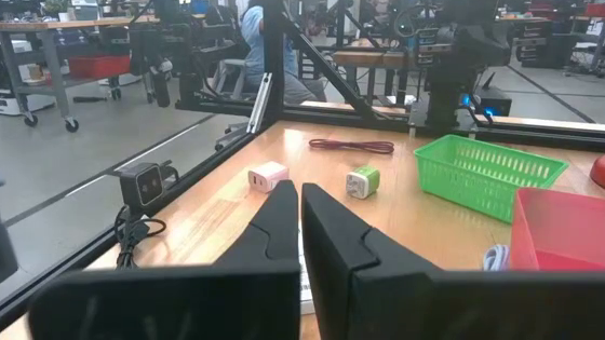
Question: From the fingertips, how far forward (along the gripper axis) is the white charger block at (x=270, y=173)? Give it in centimeters.
Answer: 35 centimetres

Question: For this image, determine the depth of the red bin at (x=565, y=225). Give it in centimeters.
Answer: 35 centimetres

Question: In the end effector frame, what up/down move lines me up with the red bin at (x=565, y=225)? Give it in centimeters.
Answer: down by 14 centimetres

Question: State the lateral offset of the white charger block at (x=270, y=173) with respect to the gripper tips. Give it in centimeters.
Answer: left by 2 centimetres

